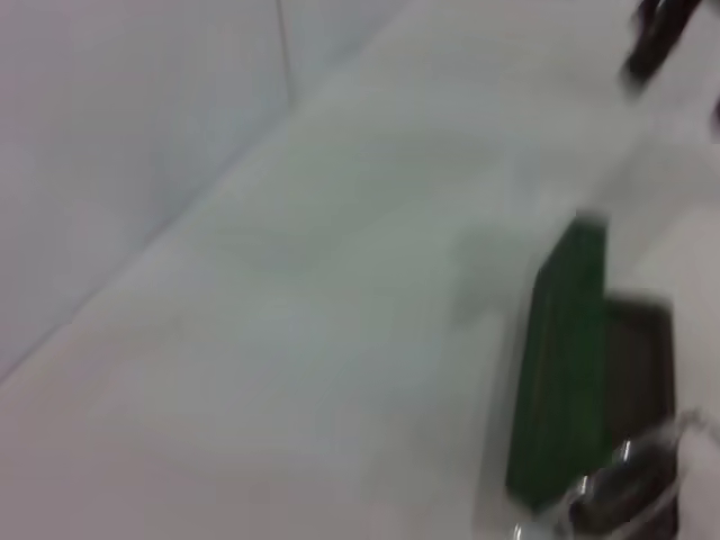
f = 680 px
**Please tell me the depth of the point at (421,422) as seen from the camera.
A. 115.4 cm
B. 65.9 cm
C. 37.6 cm**
C

**Is the point at (637,410) nearer the camera than the point at (393,84), or is it the reverse?
A. the point at (637,410)
B. the point at (393,84)**
A

**closer to camera: the point at (344,79) or the point at (338,369)?
A. the point at (338,369)
B. the point at (344,79)**
A

**How far back from the lens is the point at (615,457)?
A. 70.2 cm
B. 49.0 cm
C. 34.2 cm**
C

